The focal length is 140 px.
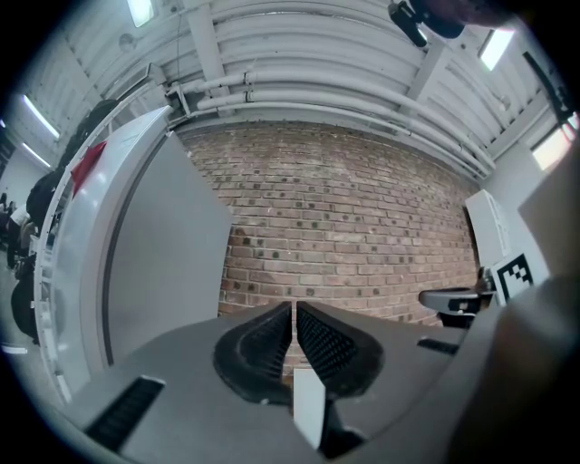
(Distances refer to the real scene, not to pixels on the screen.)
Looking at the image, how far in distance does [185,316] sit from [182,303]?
0.164 ft

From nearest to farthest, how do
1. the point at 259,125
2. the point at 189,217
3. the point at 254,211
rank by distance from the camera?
the point at 189,217
the point at 254,211
the point at 259,125

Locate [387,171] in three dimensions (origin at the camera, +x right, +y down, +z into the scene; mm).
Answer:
(759, -476, 895)

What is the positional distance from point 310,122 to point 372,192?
2.860 ft

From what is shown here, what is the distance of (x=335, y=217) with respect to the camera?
760 mm

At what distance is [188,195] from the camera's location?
1.088 feet

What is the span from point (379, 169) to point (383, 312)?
98.1cm

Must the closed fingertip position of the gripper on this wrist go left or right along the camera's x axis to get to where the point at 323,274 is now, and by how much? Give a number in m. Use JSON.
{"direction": "right", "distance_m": 0.153}

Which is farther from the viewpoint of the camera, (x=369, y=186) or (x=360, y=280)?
(x=369, y=186)

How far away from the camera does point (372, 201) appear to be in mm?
800

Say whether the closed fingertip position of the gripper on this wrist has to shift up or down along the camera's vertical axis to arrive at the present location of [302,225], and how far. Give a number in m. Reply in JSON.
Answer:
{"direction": "up", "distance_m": 0.090}

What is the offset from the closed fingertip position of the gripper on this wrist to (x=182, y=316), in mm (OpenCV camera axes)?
(-333, 201, 195)

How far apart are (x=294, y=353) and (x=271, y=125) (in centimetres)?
164.4

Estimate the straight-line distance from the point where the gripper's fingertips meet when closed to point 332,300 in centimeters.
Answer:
61.7

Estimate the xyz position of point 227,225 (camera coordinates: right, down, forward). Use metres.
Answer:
(-0.302, -0.032, 0.607)

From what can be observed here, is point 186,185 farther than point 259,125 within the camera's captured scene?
No

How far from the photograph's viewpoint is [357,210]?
0.78m

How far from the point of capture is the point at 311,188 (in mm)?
817

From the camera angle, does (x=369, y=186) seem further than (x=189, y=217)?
Yes

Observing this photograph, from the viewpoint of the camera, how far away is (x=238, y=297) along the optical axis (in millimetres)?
615

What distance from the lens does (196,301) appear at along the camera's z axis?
38.0 cm

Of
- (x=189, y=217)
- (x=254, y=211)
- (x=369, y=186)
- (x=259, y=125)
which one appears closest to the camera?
(x=189, y=217)

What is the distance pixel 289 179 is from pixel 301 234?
36.8cm

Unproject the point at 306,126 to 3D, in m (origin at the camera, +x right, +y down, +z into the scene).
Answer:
(0.140, -0.948, 1.042)

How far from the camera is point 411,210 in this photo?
0.79m

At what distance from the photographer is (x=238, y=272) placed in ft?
2.15

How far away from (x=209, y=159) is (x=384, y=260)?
139.4cm
